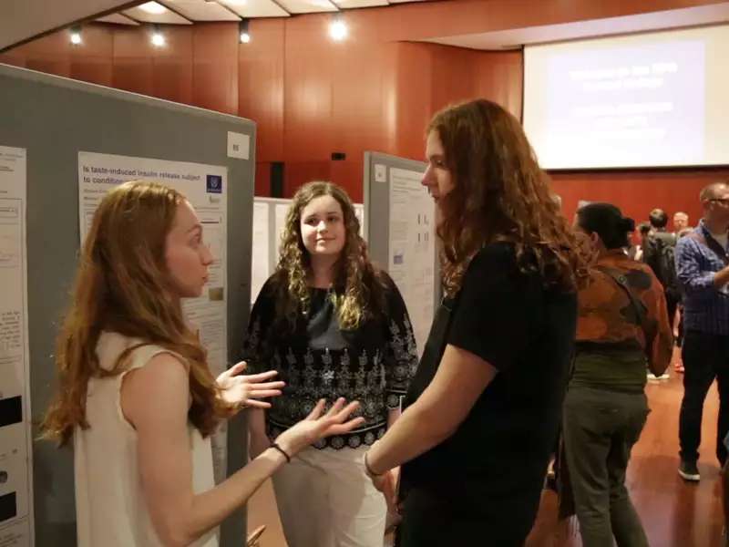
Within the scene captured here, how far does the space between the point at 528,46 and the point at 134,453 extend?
769 cm

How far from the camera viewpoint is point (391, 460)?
1198mm

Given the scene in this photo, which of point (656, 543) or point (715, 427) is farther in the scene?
point (715, 427)

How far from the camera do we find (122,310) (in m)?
1.03

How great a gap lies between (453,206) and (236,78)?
25.0ft

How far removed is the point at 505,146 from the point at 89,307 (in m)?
0.75

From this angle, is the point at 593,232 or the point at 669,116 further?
the point at 669,116

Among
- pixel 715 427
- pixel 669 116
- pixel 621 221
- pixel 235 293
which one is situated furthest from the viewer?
pixel 669 116

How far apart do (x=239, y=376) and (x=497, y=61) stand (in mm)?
7564

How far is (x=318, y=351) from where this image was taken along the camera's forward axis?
71.7 inches

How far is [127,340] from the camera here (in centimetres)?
100

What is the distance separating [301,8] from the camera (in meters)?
7.57

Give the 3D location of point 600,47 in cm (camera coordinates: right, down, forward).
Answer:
(267, -255, 723)

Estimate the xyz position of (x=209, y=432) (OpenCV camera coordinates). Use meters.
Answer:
(-0.27, 0.28, 1.11)

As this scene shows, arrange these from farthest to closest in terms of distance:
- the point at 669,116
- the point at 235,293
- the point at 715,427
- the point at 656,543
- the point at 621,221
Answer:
the point at 669,116 → the point at 715,427 → the point at 656,543 → the point at 621,221 → the point at 235,293

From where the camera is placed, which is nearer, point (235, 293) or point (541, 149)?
point (235, 293)

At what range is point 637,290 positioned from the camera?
2219 mm

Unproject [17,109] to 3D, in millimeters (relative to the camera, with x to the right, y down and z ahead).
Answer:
(-637, -301, 1174)

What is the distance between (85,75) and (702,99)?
727 cm

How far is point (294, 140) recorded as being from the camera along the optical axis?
808 centimetres

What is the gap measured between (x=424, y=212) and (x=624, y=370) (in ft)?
3.55

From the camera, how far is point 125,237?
104 centimetres

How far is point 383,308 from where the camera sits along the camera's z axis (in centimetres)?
191
